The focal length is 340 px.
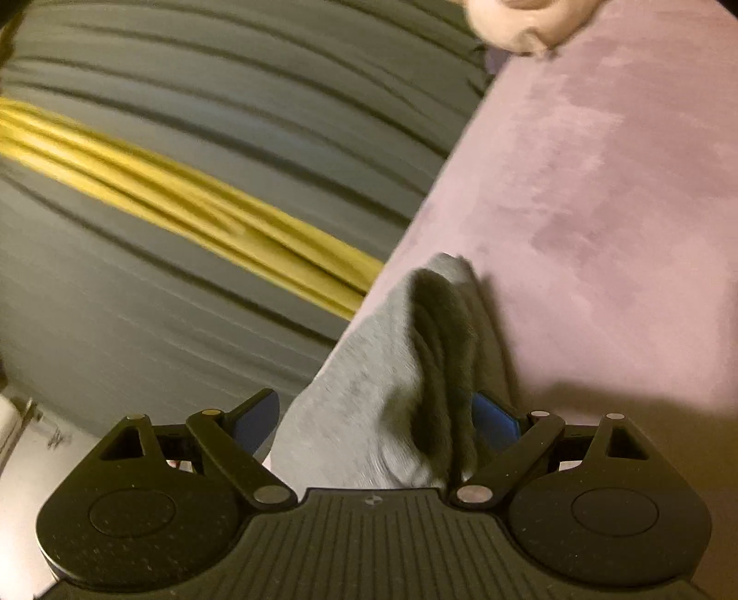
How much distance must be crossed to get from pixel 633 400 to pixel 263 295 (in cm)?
121.8

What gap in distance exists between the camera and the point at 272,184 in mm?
993

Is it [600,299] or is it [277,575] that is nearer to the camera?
[277,575]

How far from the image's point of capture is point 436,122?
93.3cm

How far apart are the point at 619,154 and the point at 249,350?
137.1 cm

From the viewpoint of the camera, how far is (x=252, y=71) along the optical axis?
797 millimetres

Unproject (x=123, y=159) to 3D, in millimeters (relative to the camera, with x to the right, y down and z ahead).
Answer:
(-884, -538, 854)

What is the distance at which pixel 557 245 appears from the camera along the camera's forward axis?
216mm

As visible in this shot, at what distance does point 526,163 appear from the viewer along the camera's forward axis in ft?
0.911

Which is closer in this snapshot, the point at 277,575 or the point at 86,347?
the point at 277,575

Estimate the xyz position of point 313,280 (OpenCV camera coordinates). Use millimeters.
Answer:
(-221, -116, 1169)

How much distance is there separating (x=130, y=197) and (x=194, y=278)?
1.338 ft

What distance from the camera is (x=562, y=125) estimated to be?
24.7 centimetres

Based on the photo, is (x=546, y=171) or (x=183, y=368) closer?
(x=546, y=171)

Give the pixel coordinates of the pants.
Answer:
(369,393)

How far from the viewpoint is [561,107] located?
255 mm

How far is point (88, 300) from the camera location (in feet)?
3.623

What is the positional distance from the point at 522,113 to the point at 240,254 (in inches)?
40.25
